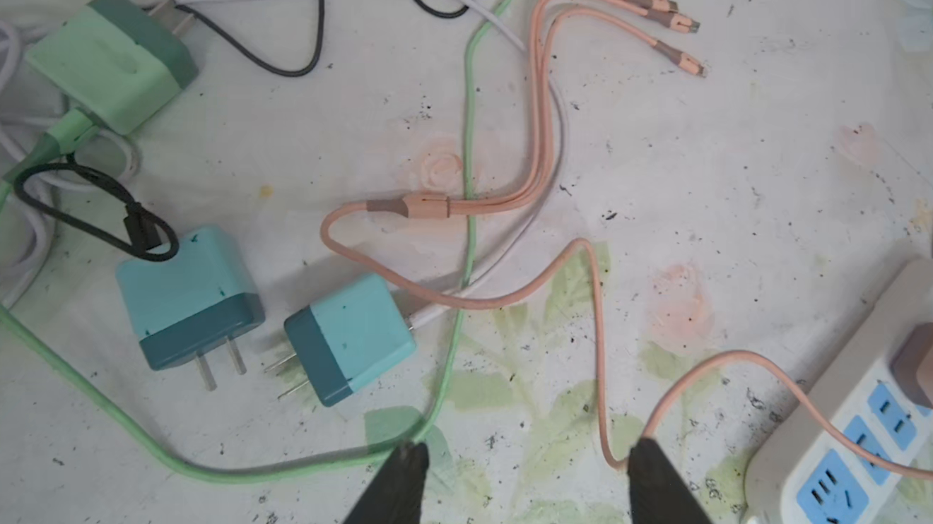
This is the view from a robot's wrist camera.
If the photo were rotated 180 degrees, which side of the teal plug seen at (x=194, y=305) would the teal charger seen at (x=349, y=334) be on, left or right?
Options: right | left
left
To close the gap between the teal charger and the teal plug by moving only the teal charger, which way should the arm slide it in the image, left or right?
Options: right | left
left
